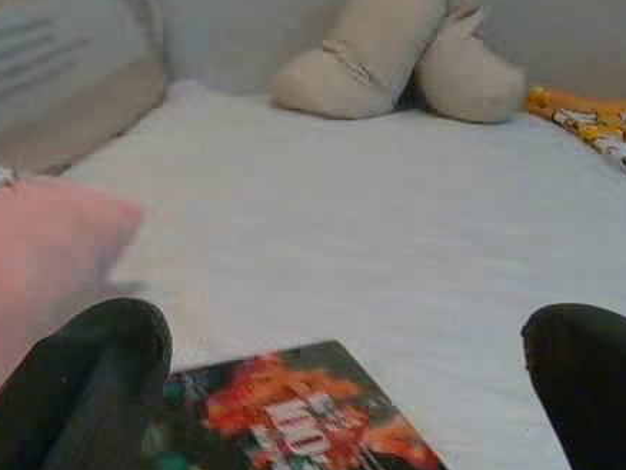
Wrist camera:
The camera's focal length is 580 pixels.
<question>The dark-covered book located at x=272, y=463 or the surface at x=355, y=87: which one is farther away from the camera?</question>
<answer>the surface at x=355, y=87</answer>
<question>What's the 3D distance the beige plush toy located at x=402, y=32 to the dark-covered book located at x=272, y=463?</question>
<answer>897 mm</answer>
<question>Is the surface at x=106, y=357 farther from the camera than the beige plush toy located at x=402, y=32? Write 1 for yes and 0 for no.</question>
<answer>0</answer>
